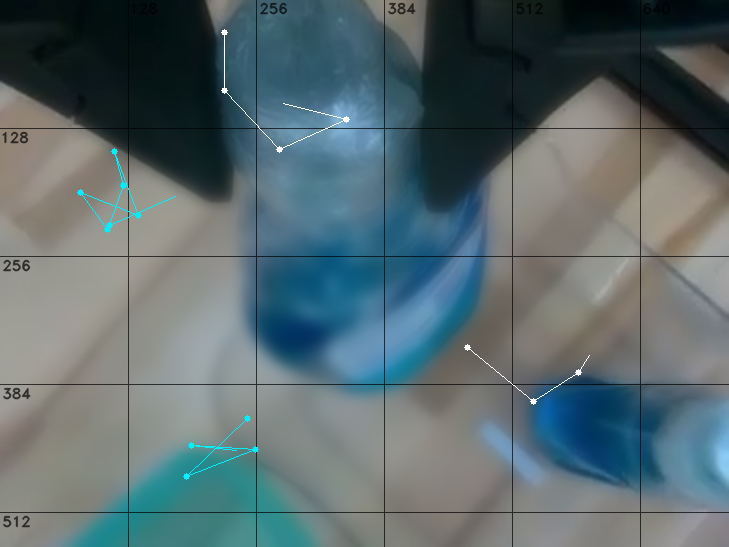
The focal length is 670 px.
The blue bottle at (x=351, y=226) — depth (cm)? 11
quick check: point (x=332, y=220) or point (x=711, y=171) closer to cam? point (x=332, y=220)
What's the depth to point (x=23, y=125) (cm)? 39
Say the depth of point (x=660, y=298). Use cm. 34
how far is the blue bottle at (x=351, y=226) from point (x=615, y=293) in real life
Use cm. 27
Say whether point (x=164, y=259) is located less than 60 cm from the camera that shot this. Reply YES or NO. YES
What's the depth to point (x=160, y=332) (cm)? 36
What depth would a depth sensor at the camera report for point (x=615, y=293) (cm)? 35
